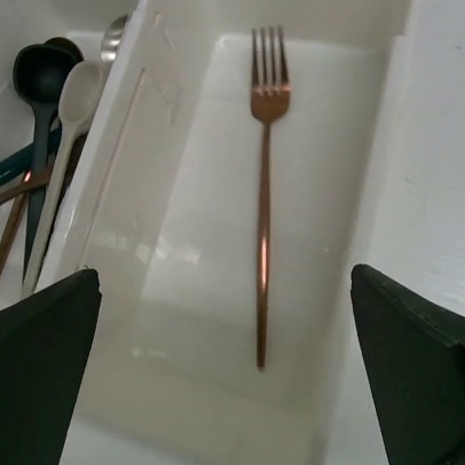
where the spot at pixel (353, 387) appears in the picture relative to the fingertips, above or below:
below
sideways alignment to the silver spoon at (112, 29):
left: 8.9 centimeters
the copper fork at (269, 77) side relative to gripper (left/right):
right
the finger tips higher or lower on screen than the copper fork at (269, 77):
lower
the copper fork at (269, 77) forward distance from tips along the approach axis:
18.8 centimeters
